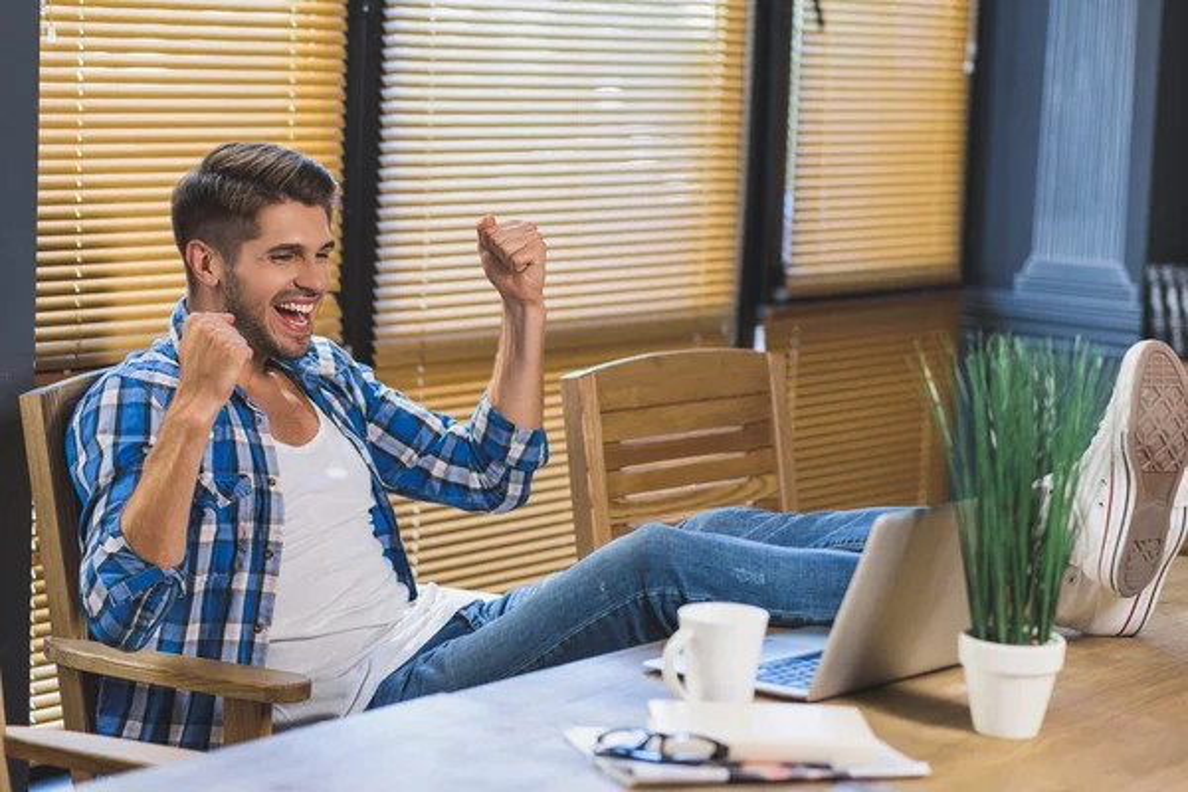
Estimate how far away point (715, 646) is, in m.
2.582
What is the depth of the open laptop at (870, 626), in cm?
278.4
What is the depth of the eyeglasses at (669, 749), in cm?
242.0
